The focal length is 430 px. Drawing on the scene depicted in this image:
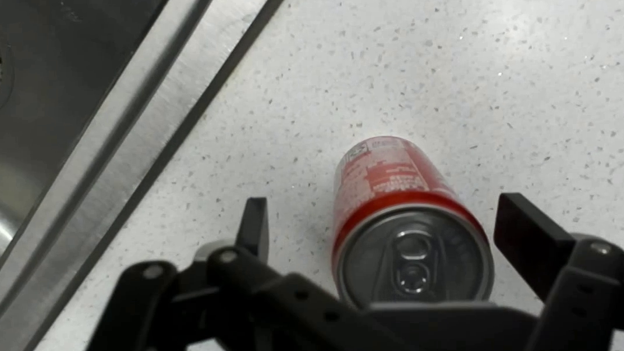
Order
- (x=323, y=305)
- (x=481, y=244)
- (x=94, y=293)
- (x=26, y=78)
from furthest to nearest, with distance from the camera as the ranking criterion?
(x=26, y=78) → (x=94, y=293) → (x=481, y=244) → (x=323, y=305)

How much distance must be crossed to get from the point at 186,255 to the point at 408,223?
0.17 metres

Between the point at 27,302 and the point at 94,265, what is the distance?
0.05 meters

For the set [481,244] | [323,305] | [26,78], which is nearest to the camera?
[323,305]

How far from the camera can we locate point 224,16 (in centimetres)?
22.1

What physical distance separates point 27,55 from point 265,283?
0.38 metres

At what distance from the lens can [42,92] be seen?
369 millimetres

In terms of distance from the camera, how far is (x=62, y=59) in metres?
0.36

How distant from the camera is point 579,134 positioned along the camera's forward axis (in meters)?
0.24

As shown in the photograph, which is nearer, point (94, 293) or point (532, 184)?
point (532, 184)

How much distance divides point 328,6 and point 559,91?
0.13 m

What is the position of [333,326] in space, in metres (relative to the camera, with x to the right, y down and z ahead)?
(0.004, 0.029, 0.084)

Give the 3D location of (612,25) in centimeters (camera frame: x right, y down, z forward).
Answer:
(15.3, -7.7, 22.2)

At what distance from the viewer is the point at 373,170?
18.3cm

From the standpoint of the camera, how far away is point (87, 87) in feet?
1.20

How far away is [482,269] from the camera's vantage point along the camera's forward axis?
0.503ft

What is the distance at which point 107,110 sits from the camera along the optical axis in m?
0.24

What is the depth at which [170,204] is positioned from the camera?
25.9 cm

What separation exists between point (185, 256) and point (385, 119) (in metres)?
0.15

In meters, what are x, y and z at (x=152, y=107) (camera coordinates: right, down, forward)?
(-0.089, -0.038, 0.236)

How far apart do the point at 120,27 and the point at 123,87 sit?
5.59 inches

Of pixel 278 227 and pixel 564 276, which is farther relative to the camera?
pixel 278 227
